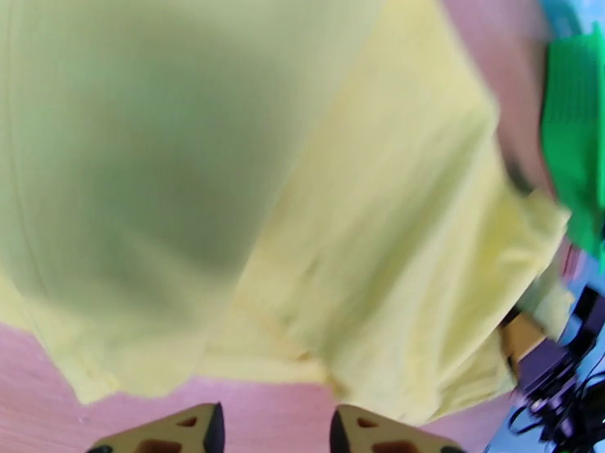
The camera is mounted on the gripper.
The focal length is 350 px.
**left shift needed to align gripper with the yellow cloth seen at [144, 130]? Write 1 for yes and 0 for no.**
1

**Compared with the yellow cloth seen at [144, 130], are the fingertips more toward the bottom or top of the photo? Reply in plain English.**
The fingertips are nearer the bottom of the photo than the yellow cloth seen at [144, 130].

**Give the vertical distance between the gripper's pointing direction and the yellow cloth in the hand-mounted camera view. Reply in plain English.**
You need 0.072 m up.

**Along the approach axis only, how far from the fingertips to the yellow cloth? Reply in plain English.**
0.064 m.

